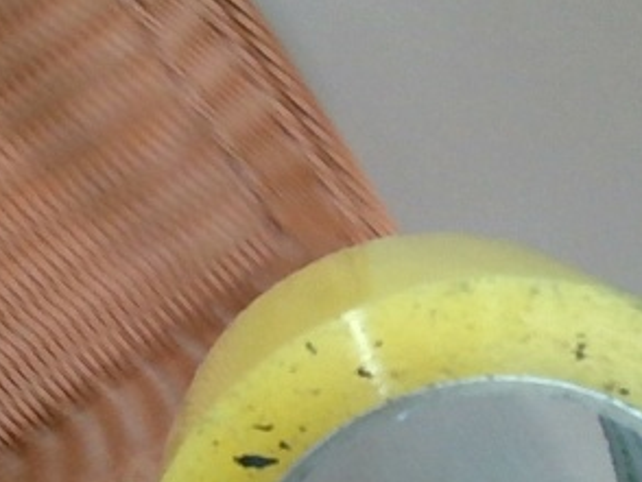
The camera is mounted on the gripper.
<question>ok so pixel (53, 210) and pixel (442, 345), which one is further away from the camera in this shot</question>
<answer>Pixel (53, 210).</answer>
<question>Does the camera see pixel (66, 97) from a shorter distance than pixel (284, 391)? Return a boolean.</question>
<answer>False</answer>
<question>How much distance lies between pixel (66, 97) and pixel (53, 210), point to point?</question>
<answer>1.9in.</answer>
